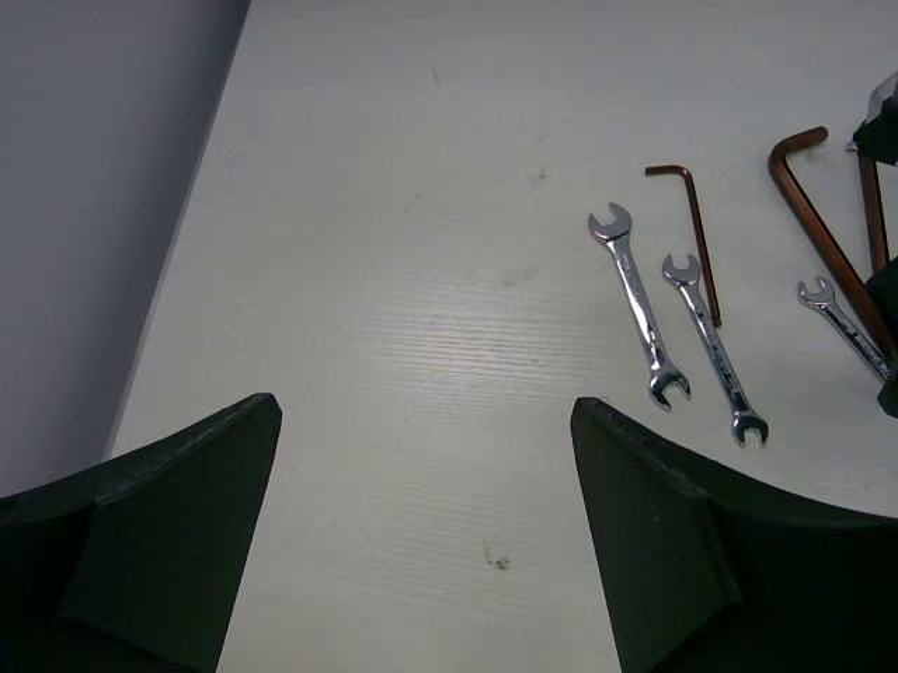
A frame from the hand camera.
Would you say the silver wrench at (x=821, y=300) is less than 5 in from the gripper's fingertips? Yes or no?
No
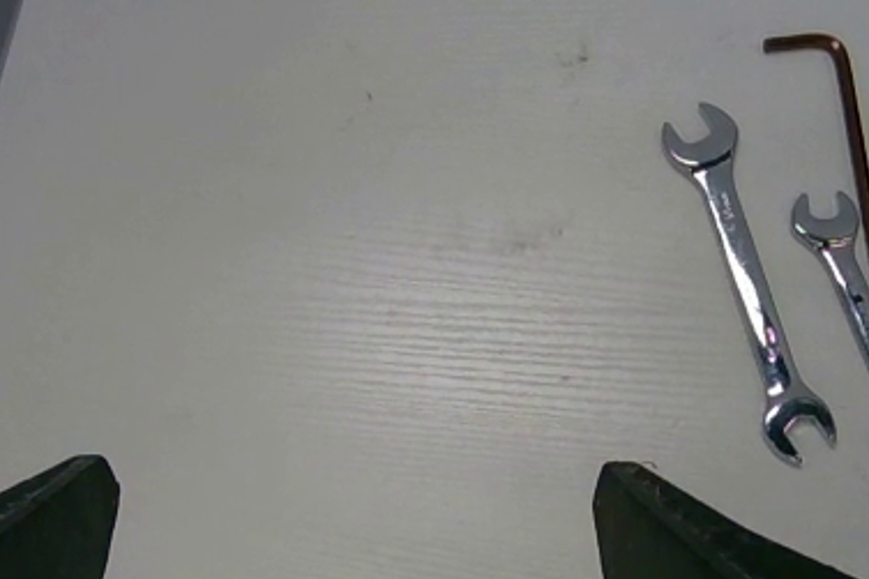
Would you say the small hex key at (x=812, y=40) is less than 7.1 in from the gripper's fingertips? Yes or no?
No
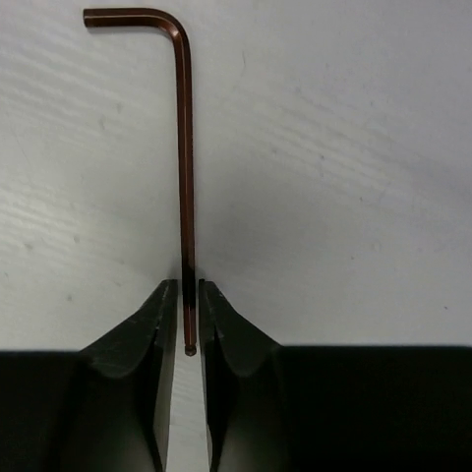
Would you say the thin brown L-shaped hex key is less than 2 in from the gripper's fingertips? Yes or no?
No
